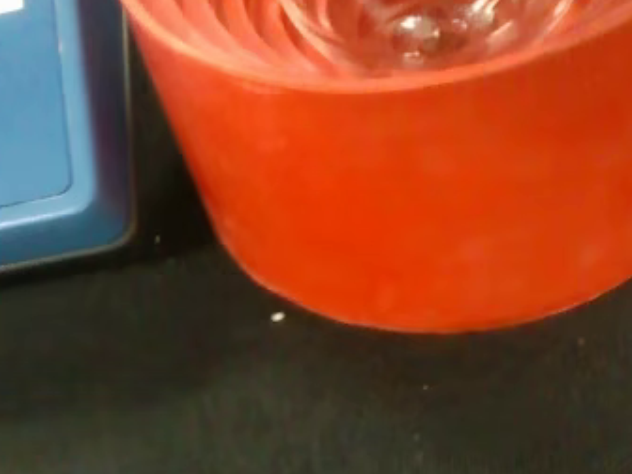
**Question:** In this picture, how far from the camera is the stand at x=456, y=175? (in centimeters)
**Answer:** About 15.0 cm from the camera.

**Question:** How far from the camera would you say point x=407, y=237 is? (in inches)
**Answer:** That's 6.3 in.

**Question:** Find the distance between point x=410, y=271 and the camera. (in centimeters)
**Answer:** It's about 16.6 cm away.

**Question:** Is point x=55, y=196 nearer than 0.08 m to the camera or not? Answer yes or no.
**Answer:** No

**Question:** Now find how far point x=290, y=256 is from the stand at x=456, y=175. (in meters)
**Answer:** Close to 0.035 m.

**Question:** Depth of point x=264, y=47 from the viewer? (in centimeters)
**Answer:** 17.2 cm.

